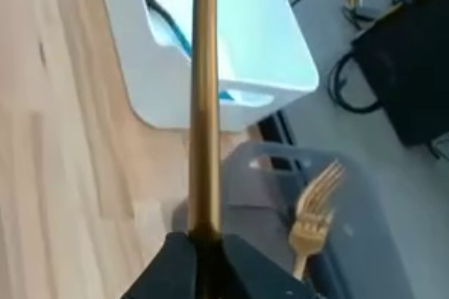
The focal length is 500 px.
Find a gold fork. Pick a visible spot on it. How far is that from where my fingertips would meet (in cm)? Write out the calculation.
Where the fingertips would meet: pixel (216, 252), depth ≈ 10.9 cm
Gold fork: pixel (313, 210), depth ≈ 36.2 cm
Ahead = object depth − fingertip depth = 36.2 − 10.9 = 25.3 cm
Right of the fingertips ≈ 9.6 cm
Down from the fingertips ≈ 1.2 cm
Straight-line distance = √(ahead² + right² + down²) = √(25.3² + 9.6² + 1.2²) = 27.1 cm
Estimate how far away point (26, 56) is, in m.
0.359
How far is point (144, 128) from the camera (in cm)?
38.8
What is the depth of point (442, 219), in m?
2.203
